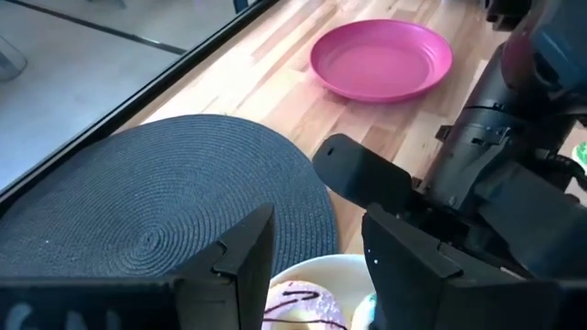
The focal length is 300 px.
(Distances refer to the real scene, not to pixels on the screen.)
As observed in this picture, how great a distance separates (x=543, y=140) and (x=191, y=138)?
1.240 feet

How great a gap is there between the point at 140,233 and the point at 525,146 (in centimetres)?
34.7

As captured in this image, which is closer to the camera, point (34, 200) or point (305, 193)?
point (305, 193)

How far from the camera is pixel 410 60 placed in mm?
467

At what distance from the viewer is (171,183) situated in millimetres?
364

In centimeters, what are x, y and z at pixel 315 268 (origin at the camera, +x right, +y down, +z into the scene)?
(1.8, 8.8, 26.2)

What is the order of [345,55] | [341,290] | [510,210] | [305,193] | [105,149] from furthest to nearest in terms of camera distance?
1. [345,55]
2. [105,149]
3. [305,193]
4. [341,290]
5. [510,210]

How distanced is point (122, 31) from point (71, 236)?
9.302ft

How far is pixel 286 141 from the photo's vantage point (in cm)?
39.2

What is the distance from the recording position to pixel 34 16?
298.6cm

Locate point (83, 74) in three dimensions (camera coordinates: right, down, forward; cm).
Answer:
(-156.7, -69.1, 216.2)

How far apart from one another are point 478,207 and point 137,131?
1.433ft

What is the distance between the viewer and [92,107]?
1883 mm

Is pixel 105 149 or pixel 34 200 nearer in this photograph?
pixel 34 200

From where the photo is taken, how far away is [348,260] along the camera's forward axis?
265mm

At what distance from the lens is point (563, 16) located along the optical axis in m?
0.12

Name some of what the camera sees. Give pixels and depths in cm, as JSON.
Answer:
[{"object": "pink-iced donut", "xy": [298, 307], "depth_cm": 23.1}]

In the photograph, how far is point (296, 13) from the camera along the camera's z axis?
637 millimetres
